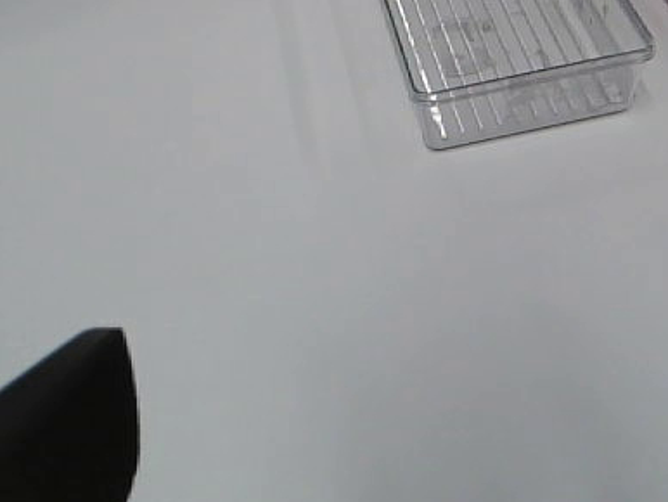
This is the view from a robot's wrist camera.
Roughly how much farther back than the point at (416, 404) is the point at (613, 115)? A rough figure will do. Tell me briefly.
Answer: With the point at (416, 404) set to zero depth, the point at (613, 115) sits at 3 inches.
